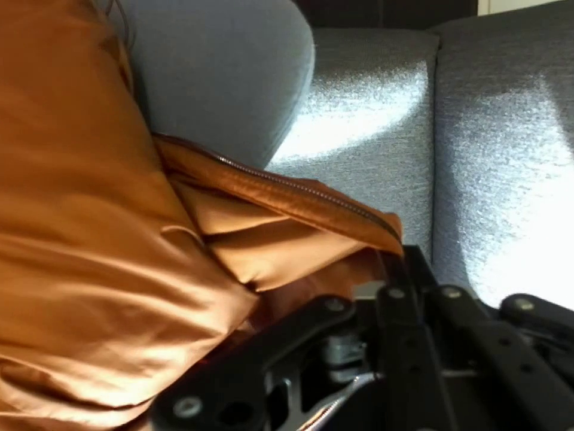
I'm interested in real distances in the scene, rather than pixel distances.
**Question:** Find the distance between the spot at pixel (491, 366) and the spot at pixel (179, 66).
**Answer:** approximately 26.9 cm

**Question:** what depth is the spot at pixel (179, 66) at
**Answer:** approximately 29.5 cm

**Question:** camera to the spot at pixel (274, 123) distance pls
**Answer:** approximately 27.1 cm

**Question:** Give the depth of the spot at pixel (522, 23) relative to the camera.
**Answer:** approximately 61.1 cm

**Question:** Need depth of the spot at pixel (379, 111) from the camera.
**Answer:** approximately 75.1 cm

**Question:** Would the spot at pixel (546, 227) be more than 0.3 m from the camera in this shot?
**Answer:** yes

